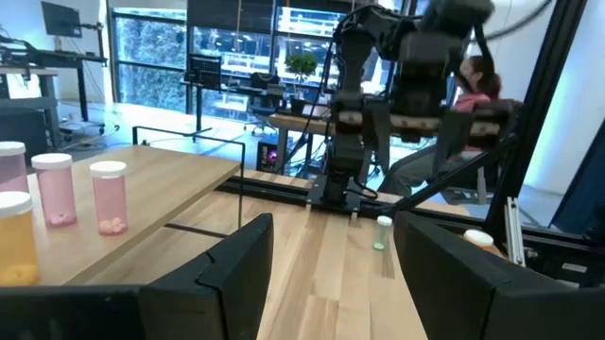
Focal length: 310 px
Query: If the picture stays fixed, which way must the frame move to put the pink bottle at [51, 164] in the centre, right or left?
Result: left
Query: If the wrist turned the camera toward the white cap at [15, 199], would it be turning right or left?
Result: left
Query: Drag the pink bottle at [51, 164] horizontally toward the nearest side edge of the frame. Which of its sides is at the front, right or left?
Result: left
